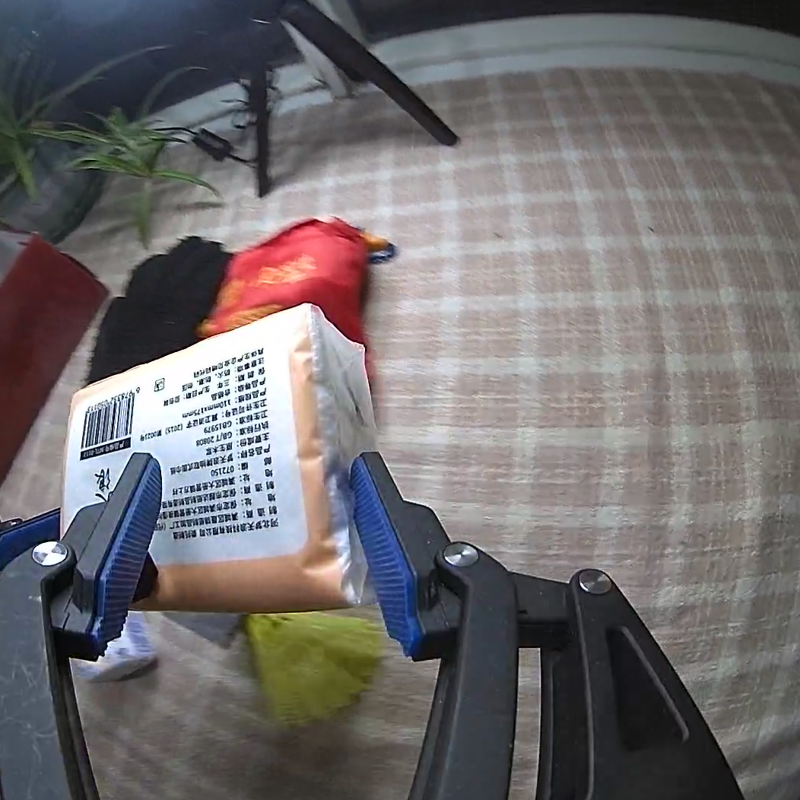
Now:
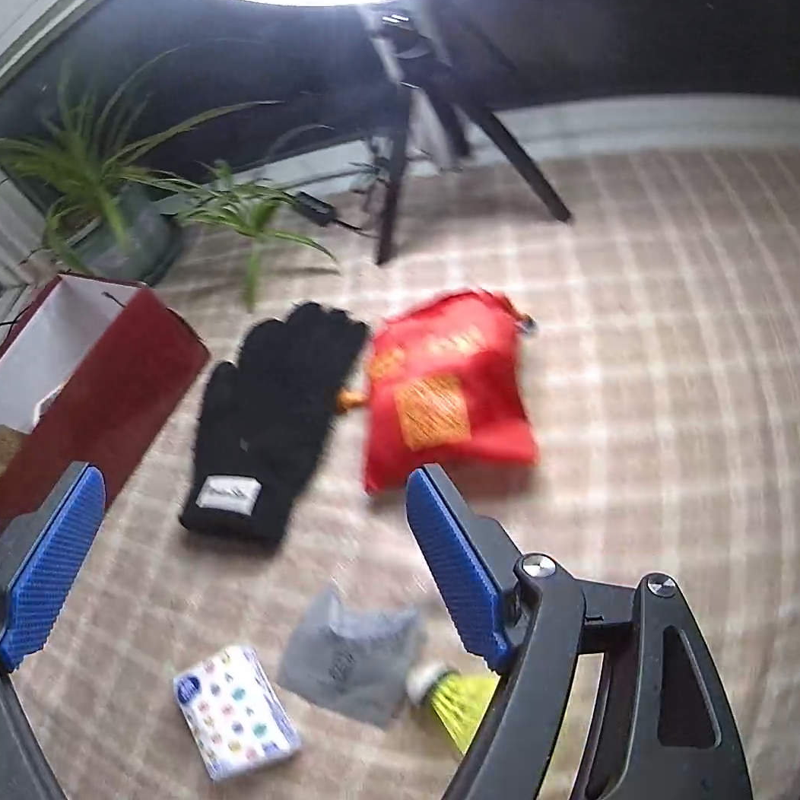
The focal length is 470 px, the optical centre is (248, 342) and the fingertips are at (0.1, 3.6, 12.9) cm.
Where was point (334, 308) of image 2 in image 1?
[212, 241]
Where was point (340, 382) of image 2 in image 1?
[204, 313]
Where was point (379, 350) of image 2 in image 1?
[226, 282]
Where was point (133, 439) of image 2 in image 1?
[41, 374]
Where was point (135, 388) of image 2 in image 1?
[39, 328]
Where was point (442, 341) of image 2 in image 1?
[274, 271]
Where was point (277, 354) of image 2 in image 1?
[153, 288]
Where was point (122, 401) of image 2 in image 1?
[27, 341]
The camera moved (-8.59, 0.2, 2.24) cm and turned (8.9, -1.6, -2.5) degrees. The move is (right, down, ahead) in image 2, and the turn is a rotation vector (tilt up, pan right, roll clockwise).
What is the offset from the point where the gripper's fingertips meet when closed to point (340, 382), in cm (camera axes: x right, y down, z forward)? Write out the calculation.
Same point in image 1: (204, 313)
Lens distortion: small
Without the rotation = (204, 313) rotated by (-8.9, 1.6, 2.5) degrees = (217, 385)
Parallax in x = 217 - 340 = -123 px
Pixels from centre = 217 - 248 = -31 px
Depth = (focal length * move right - pixels from centre * move ahead) / parallax = (470 * (-8.59) - (-31) * 2.24) / (-123) = (-4037.3 - (-69.44)) / (-123) = -3967.86 / (-123) = 32.3 cm
Right of the camera = (x - centre x) * depth / focal length = (340 - 248) * 32.3 / 470 = 6.3 cm
Down from the camera = (y - centre y) * depth / focal length = (382 - 342) * 32.3 / 470 = 2.7 cm
Offset = (right, down, depth) - fingertips = (6.3, 2.7, 32.3) - (0.1, 3.6, 12.9) = (6.2, -0.9, 19.4) cm
Between the fingers? no
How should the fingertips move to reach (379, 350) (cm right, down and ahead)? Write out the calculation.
Same point in image 1: (226, 282)
Lens distortion: small
Without the rotation = (226, 282) rotated by (-8.9, 1.6, 2.5) degrees = (240, 355)
Parallax in x = 240 - 379 = -139 px
Pixels from centre = 240 - 248 = -8 px
Depth = (focal length * move right - pixels from centre * move ahead) / parallax = (470 * (-8.59) - (-8) * 2.24) / (-139) = (-4037.3 - (-17.92)) / (-139) = -4019.38 / (-139) = 28.9 cm
Right of the camera ~ 8.3 cm
Down from the camera ~ 0.5 cm
Offset = (right, down, depth) - fingertips = (8.3, 0.5, 28.9) - (0.1, 3.6, 12.9) = (8.2, -3.1, 16.0) cm
Between the fingers? no
